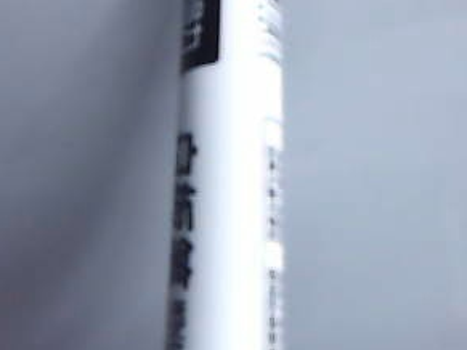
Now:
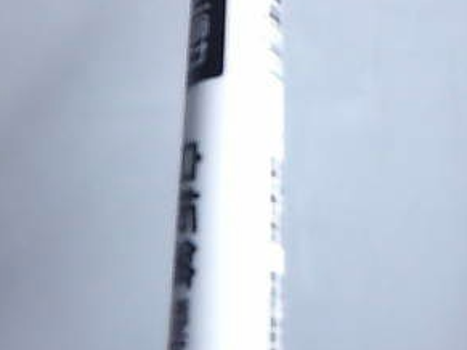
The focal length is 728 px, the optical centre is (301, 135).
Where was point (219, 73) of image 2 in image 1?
moved
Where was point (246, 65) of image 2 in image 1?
moved
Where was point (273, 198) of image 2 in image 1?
moved
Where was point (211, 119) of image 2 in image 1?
moved
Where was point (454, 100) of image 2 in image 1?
out of view
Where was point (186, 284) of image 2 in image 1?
on the gripper
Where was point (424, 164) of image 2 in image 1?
out of view
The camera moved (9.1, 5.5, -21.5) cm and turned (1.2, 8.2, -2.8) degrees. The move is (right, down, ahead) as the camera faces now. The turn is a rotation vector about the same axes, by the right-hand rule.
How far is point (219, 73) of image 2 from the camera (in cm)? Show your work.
In image 1: it moved, so can't triangulate
Depth by eye ≈ 9.7 cm
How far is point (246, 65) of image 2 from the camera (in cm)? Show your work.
In image 1: it moved, so can't triangulate
Depth by eye ≈ 9.8 cm
